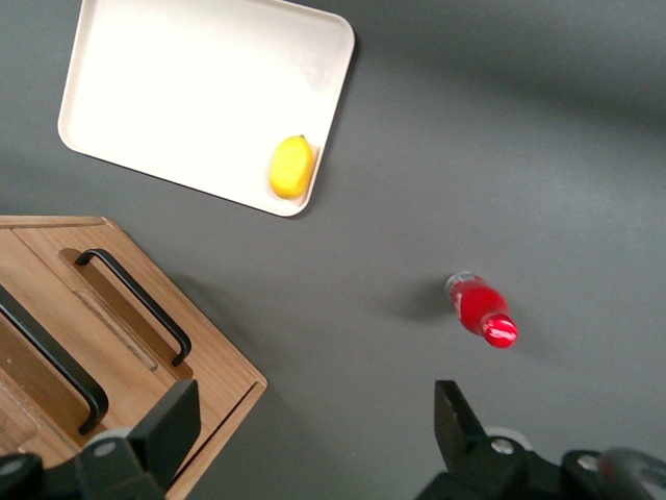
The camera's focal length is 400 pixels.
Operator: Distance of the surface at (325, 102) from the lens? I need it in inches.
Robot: 21.0
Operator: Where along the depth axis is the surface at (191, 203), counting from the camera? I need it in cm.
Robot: 57.3
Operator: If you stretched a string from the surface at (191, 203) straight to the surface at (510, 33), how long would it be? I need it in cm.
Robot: 47.8
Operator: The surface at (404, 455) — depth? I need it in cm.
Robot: 57.8
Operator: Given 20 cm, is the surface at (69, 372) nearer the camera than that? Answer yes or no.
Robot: No
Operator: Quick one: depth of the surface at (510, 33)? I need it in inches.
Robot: 19.7
